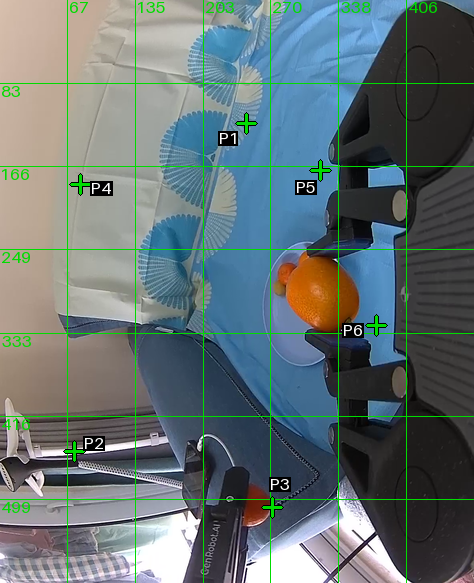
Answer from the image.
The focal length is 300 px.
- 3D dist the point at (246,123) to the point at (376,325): 22 inches
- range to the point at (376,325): 14 inches
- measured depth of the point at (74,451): 29 inches
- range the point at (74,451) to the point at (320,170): 38 inches
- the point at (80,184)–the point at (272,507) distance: 31 inches
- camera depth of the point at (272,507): 13 inches
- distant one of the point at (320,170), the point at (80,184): The point at (80,184)
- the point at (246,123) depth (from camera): 25 inches
